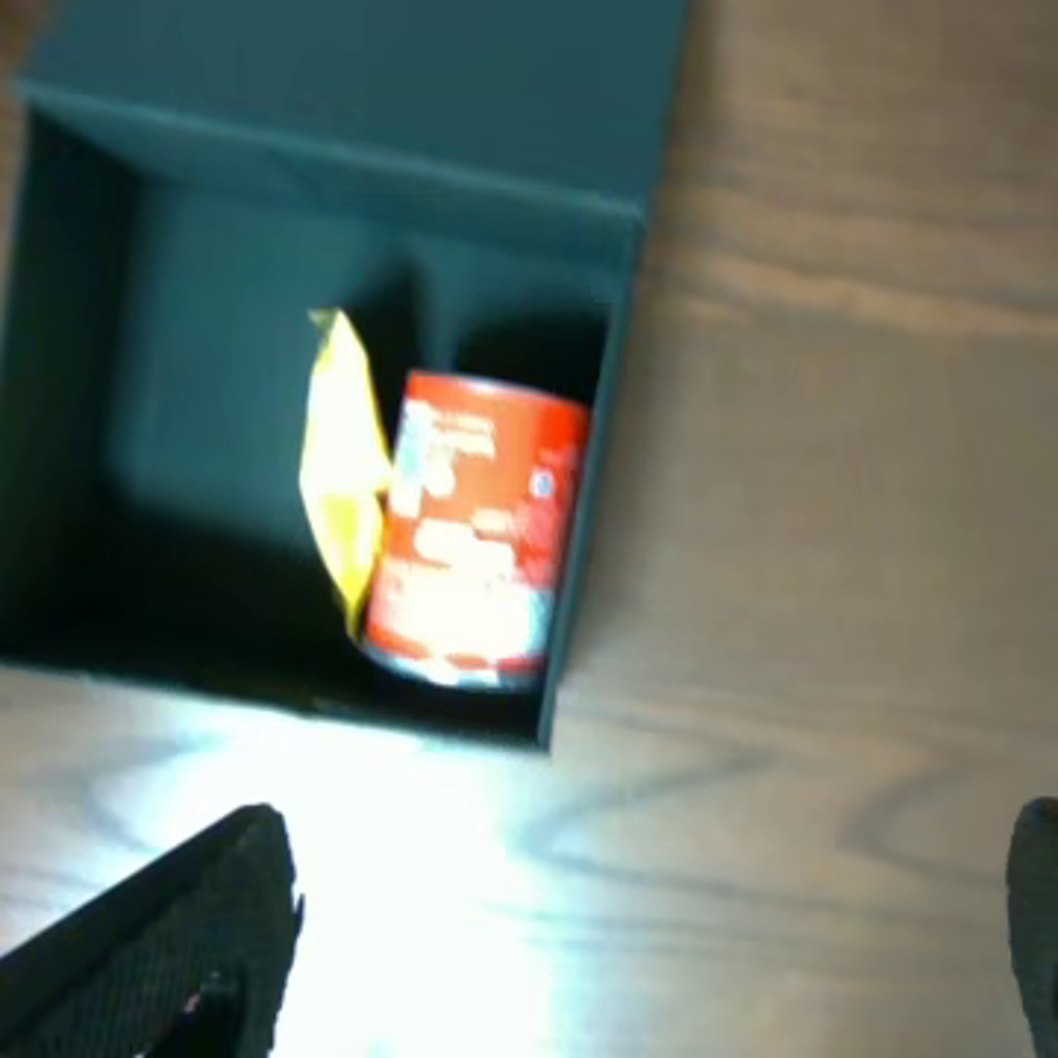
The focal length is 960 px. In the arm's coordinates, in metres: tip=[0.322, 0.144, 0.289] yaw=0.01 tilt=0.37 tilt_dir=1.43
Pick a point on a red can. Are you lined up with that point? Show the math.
Red can: at (492, 439)
Where the gripper would land: (600, 566)
Offset right in the picture ~ -0.038 m
Offset up in the picture ~ 0.049 m
Picture right, in the arm's axes = (cos(yaw), sin(yaw)) = (cos(0.01), sin(0.01)) = (1.000, 0.010)
Picture up, in the arm's axes = (-sin(yaw), cos(yaw)) = (-0.010, 1.000)
Move = offset right * picture right + offset up * picture up = -0.038 * (1.000, 0.010) + 0.049 * (-0.010, 1.000) = (-0.038, 0.049) m
New position = tip + move = (0.322, 0.144) + (-0.038, 0.049) = (0.284, 0.193) m
Length of the move = sqrt((-0.038)**2 + 0.049**2) = 0.062 m
Lined up (within 0.02 m)? 0.062 >= 0.02, so no
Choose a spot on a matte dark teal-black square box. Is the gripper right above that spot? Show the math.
Matte dark teal-black square box: at (374, 160)
Where the gripper would land: (600, 566)
Offset right in the picture ~ -0.073 m
Offset up in the picture ~ 0.136 m
Picture right, in the arm's axes = (cos(yaw), sin(yaw)) = (cos(0.01), sin(0.01)) = (1.000, 0.010)
Picture up, in the arm's axes = (-sin(yaw), cos(yaw)) = (-0.010, 1.000)
Move = offset right * picture right + offset up * picture up = -0.073 * (1.000, 0.010) + 0.136 * (-0.010, 1.000) = (-0.074, 0.135) m
New position = tip + move = (0.322, 0.144) + (-0.074, 0.135) = (0.248, 0.279) m
Length of the move = sqrt((-0.074)**2 + 0.135**2) = 0.154 m
Lined up (within 0.02 m)? 0.154 >= 0.02, so no
